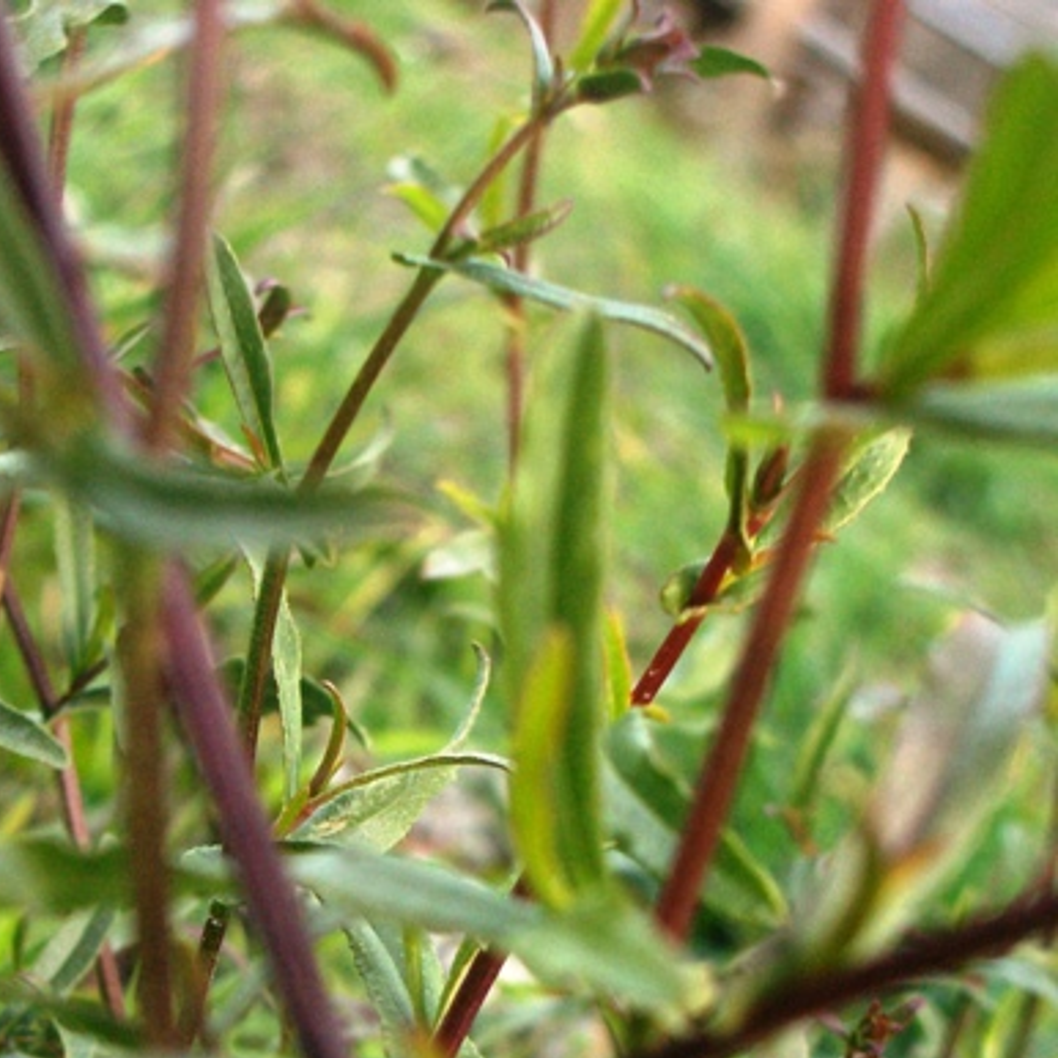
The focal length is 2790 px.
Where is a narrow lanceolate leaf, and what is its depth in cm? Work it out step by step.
Location: (560, 631)
Edge pixels: (555, 900), (593, 319)
Size in the image = sqrt((593 - 555)^2 + (900 - 319)^2) = 582 px
Actual size ≈ 7.2 cm
Depth = focal length * actual size / size in the image = 2790 * 7.2 / 582 = 34.5 cm
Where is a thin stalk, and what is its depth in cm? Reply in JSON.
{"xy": [716, 809], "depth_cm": 33.2}
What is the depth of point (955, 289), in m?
0.316
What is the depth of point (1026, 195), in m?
0.310
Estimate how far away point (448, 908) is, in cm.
33.5
